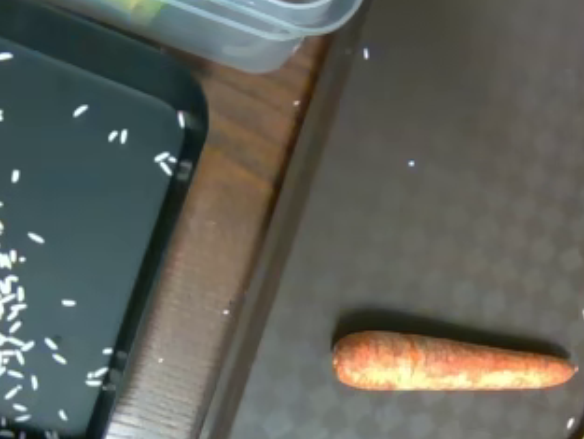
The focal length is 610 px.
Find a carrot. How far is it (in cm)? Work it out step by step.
Location: (383, 361)
Edge pixels: (454, 340), (454, 389)
Size in the image = 389 - 340 = 49 px
True size ≈ 2.4 cm
Distance = focal length * true size / size in the image = 610 * 2.4 / 49 = 29.9 cm
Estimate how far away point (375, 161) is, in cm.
29.8
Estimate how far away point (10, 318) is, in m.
0.26
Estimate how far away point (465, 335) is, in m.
0.31
